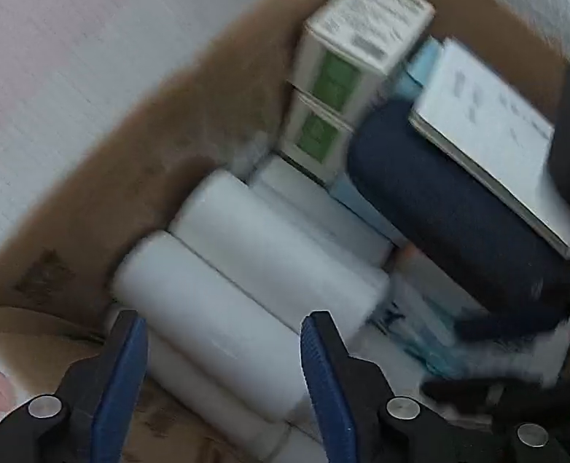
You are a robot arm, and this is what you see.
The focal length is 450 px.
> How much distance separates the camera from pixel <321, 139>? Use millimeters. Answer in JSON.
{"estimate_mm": 269}
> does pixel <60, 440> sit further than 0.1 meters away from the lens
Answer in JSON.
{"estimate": false}
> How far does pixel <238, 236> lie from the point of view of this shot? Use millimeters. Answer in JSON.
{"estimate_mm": 209}
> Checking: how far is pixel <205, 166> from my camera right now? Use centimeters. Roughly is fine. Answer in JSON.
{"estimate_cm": 22}
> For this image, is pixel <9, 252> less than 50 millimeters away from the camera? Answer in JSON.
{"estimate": false}
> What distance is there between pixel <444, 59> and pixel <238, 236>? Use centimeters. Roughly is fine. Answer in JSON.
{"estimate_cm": 15}
